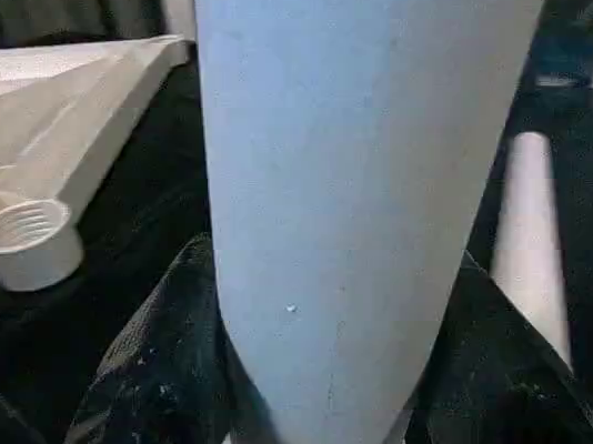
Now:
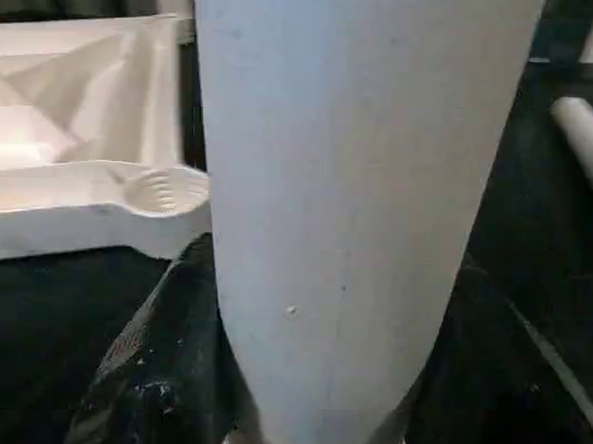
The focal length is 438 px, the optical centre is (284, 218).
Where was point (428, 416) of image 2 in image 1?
on the gripper
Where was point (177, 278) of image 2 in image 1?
on the gripper
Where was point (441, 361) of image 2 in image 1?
on the gripper
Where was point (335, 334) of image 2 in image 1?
moved
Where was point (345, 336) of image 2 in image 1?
moved
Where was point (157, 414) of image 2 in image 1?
on the gripper
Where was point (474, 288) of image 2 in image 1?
on the gripper
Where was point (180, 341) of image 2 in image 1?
on the gripper
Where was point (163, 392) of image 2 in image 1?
on the gripper
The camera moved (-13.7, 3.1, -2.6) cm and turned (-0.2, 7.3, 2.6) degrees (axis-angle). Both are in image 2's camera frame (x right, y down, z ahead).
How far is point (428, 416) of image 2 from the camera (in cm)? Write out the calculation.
Same point in image 1: it moves with the camera, so can't triangulate
Depth by eye ≈ 7.5 cm
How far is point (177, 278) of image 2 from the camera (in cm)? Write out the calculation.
Same point in image 1: it moves with the camera, so can't triangulate
Depth by eye ≈ 7.2 cm
